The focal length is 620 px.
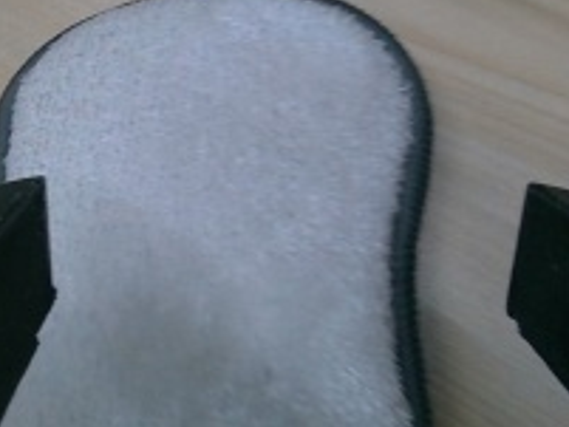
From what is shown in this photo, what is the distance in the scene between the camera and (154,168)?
0.142 metres

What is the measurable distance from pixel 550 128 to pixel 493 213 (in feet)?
0.084

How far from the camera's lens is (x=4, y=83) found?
15.5 cm

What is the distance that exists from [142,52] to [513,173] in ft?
0.305

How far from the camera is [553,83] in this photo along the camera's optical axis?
0.150 meters

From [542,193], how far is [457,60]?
7.0 cm

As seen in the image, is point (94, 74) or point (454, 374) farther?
point (94, 74)

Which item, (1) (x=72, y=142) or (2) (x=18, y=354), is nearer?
(2) (x=18, y=354)

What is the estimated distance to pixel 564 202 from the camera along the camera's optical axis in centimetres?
8.9

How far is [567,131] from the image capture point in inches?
5.72

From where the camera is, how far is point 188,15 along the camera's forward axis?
15.7cm

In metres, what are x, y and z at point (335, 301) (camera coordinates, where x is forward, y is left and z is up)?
(0.130, -0.010, -0.018)

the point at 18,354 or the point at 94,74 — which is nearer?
the point at 18,354

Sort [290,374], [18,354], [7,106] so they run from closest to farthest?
[18,354], [290,374], [7,106]

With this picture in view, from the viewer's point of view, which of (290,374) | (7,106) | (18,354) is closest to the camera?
(18,354)

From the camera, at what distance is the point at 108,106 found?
0.483 ft

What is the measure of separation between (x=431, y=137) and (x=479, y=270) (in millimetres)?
32

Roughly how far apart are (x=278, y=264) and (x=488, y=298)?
0.043 m

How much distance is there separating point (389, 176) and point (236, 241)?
0.038 meters

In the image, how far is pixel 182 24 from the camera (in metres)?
0.156

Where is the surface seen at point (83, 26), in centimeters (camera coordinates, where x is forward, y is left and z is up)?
(15.6, 5.4, 5.0)

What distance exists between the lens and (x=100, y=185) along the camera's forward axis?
14.0cm

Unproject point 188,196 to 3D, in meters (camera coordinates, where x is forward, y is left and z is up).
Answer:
(0.139, 0.022, 0.004)
